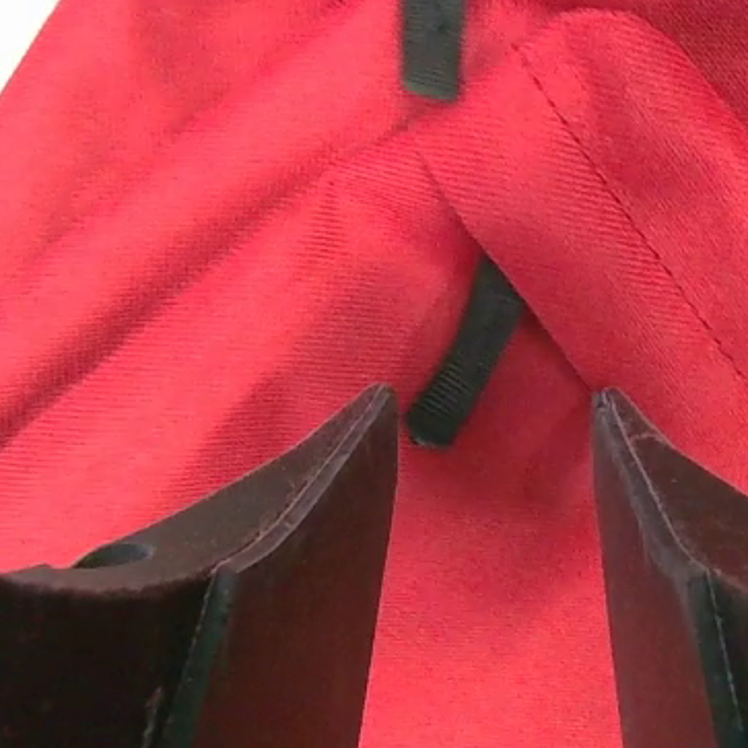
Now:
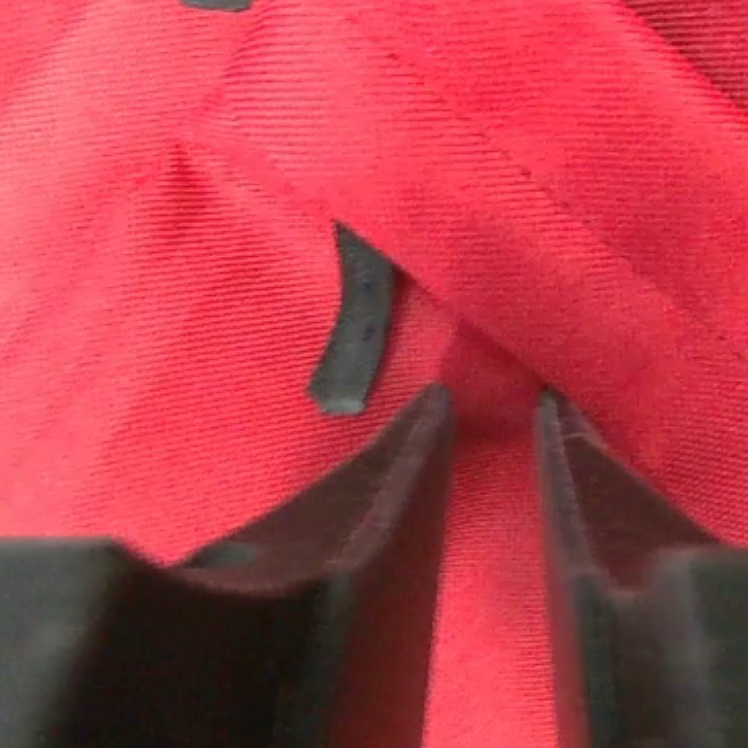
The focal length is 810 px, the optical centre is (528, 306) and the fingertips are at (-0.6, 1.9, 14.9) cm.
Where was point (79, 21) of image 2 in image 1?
[279, 72]
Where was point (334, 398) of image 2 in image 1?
[428, 432]
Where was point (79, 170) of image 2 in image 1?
[253, 188]
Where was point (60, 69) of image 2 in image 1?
[254, 105]
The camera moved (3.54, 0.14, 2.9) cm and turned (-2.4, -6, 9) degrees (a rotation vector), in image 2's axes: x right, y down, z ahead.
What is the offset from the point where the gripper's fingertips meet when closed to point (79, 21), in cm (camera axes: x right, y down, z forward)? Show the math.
Same point in image 1: (279, 72)
Lens distortion: small
Without the rotation = (279, 72) rotated by (2.4, 6, -9) degrees = (331, 77)
Shift in x = 331 − 79 = 252 px
Pixels from centre = 331 − 528 = -197 px
Depth = (focal length × move right − pixels from centre × move ahead) / shift = (810 × 3.54 − (-197) × 2.9) / 252 = (2867.4 − (-571.3)) / 252 = 3438.7 / 252 = 13.6 cm
Right of the camera = (x − centre x) × depth / focal length = (79 − 528) × 13.6 / 810 = -7.5 cm
Down from the camera = (y − centre y) × depth / focal length = (21 − 306) × 13.6 / 810 = -4.8 cm
Offset = (right, down, depth) − fingertips = (-7.5, -4.8, 13.6) − (-0.6, 1.9, 14.9) = (-6.9, -6.7, -1.3) cm
Would the fingertips close on that exact spot? no
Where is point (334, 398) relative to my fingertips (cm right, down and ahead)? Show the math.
Same point in image 1: (428, 432)
Lens distortion: small
Without the rotation = (428, 432) rotated by (2.4, 6, -9) degrees = (531, 404)
Shift in x = 531 − 334 = 197 px
Pixels from centre = 531 − 528 = 3 px
Depth = (focal length × move right − pixels from centre × move ahead) / shift = (810 × 3.54 − 3 × 2.9) / 197 = (2867.4 − 8.7) / 197 = 2858.7 / 197 = 14.5 cm
Right of the camera = (x − centre x) × depth / focal length = (334 − 528) × 14.5 / 810 = -3.5 cm
Down from the camera = (y − centre y) × depth / focal length = (398 − 306) × 14.5 / 810 = 1.6 cm
Offset = (right, down, depth) − fingertips = (-3.5, 1.6, 14.5) − (-0.6, 1.9, 14.9) = (-2.9, -0.3, -0.4) cm
Would the fingertips close on that exact spot? maybe
